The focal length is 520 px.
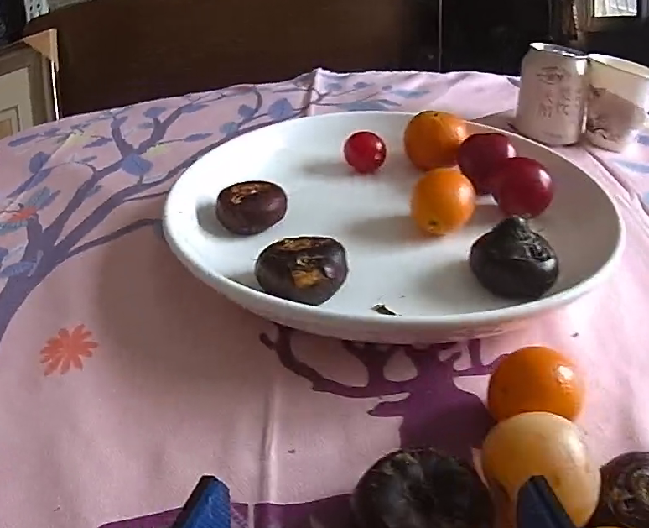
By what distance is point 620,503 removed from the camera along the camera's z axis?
129 millimetres

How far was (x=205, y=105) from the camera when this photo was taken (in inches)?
20.56

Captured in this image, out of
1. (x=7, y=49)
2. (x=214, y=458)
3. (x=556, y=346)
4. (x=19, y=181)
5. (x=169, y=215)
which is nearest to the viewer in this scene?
(x=214, y=458)

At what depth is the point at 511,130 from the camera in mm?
462

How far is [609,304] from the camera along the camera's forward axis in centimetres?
24.2

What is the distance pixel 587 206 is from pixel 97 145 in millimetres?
431

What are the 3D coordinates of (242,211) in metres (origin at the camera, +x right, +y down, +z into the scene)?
(-0.045, -0.030, 0.281)

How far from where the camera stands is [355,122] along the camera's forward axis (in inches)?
15.14

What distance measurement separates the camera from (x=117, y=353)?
22.5 cm

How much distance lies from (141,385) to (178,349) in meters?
0.025

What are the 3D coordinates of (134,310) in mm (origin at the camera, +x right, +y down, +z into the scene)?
(-97, 21, 250)

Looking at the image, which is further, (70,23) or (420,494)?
(70,23)

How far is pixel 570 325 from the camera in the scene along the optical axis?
230mm

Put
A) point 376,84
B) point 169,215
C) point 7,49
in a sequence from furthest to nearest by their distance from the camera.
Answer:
1. point 7,49
2. point 376,84
3. point 169,215

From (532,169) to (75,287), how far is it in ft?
0.894

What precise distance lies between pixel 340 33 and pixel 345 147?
2.786 feet

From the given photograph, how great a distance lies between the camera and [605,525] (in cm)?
12.8

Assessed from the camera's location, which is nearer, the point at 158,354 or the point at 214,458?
the point at 214,458

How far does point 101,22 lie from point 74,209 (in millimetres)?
874

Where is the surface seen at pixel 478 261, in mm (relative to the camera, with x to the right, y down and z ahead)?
(72, -2, 235)

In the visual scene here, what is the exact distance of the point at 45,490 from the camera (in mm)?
164

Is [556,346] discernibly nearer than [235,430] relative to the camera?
No

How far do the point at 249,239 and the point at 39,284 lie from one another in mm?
132
